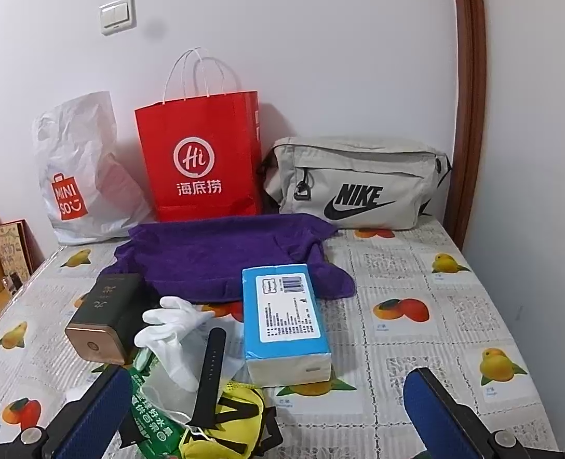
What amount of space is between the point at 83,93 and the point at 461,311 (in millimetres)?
933

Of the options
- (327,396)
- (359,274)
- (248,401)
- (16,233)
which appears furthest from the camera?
(16,233)

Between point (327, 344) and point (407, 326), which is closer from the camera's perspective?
point (327, 344)

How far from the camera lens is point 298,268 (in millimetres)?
427

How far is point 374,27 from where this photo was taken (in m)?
0.600

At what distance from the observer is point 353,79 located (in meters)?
0.657

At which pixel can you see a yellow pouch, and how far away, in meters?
(225, 434), 0.255 meters

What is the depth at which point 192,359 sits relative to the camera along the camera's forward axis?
0.317 metres

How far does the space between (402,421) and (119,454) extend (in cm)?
30.3

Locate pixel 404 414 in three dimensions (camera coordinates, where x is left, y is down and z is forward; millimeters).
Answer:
(-134, 191, 281)

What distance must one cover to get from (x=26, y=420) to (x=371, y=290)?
20.84 inches

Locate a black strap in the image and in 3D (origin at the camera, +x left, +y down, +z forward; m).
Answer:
(209,375), at (0.078, 0.155, 0.311)

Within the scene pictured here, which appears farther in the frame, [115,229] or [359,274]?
[115,229]

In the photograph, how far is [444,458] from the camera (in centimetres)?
6.5

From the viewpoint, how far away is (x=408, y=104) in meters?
0.676

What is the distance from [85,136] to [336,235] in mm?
540

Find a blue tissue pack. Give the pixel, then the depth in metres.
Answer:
(285, 317), 0.346 metres

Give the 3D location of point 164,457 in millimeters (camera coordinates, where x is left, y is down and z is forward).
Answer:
(116, 219, 238)

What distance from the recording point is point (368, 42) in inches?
24.31

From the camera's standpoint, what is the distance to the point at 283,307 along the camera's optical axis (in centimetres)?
36.1

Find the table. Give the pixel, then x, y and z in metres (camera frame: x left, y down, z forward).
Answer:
(417, 338), at (-0.181, 0.139, 0.378)
